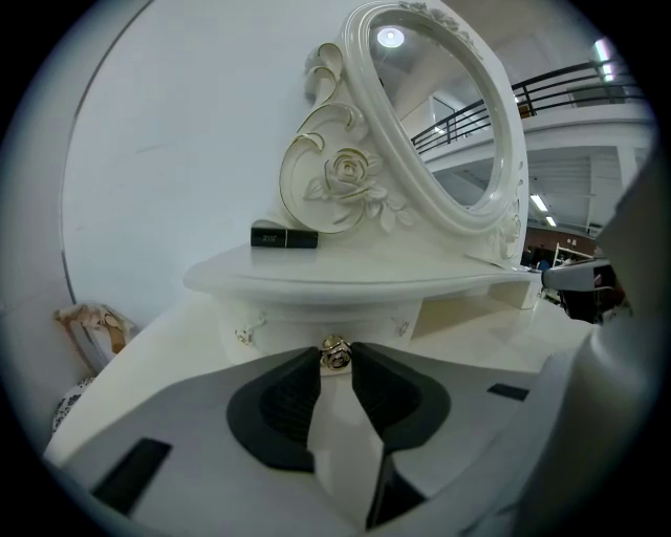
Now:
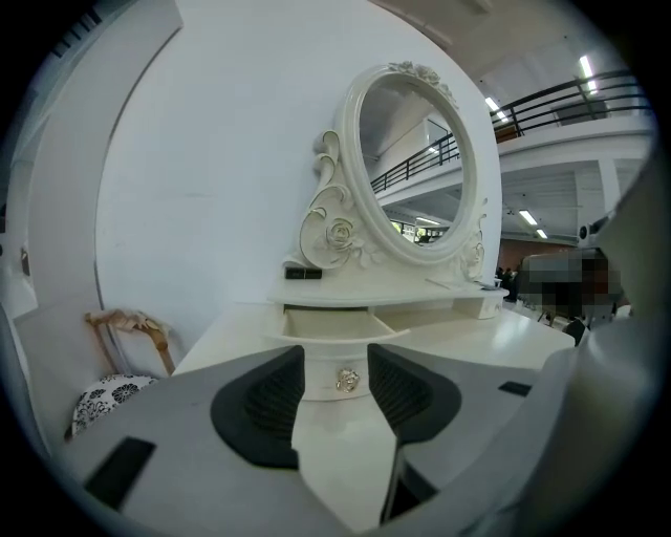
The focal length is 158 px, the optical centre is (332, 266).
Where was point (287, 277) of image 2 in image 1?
[255, 244]
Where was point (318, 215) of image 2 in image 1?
[311, 144]
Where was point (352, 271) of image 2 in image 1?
[369, 237]
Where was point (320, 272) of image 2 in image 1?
[315, 237]
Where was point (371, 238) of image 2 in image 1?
[397, 186]
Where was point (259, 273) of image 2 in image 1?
[223, 245]
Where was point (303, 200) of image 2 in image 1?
[288, 129]
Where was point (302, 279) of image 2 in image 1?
[282, 248]
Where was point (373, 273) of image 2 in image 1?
[400, 242]
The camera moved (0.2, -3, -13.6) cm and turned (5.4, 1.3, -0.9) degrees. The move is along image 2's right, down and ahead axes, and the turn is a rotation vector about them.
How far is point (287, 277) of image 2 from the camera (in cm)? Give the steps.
Same point in image 1: (255, 244)
Lens distortion: small
Without the rotation = (255, 244) rotated by (-5.4, -1.3, 0.9) degrees = (251, 258)
Parallax in x = 251 - 287 = -36 px
Pixels from centre = 251 - 332 = -81 px
Depth = (focal length × move right - pixels from centre × move ahead) / parallax = (158 × 0.2 - (-81) × (-13.6)) / (-36) = (31.6 - 1101.6) / (-36) = -1070 / (-36) = 29.7 cm
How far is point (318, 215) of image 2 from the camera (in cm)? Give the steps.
Same point in image 1: (311, 144)
Lens distortion: too large to triangulate
Estimated depth ≈ 31.7 cm
